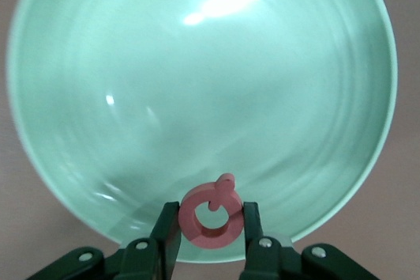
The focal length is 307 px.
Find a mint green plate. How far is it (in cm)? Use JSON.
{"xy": [205, 74], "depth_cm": 17.6}
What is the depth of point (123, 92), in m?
0.176
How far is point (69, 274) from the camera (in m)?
0.099
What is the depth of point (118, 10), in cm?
16.5
